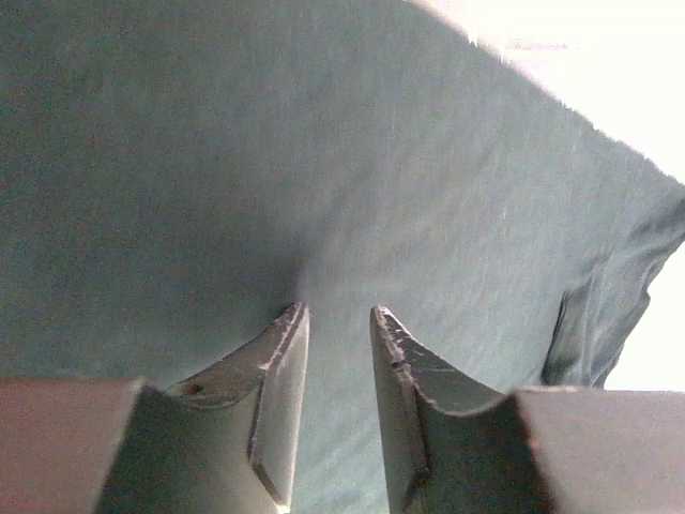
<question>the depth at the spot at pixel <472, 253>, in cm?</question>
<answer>21.4</answer>
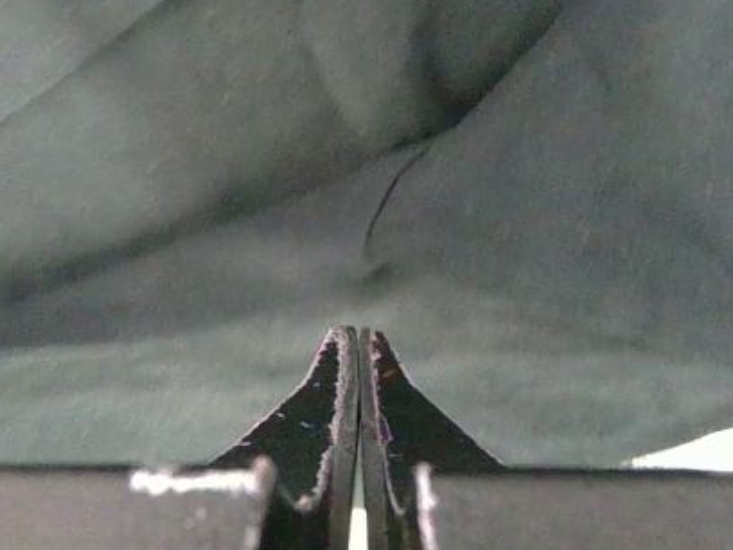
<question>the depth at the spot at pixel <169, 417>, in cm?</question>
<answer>20.2</answer>
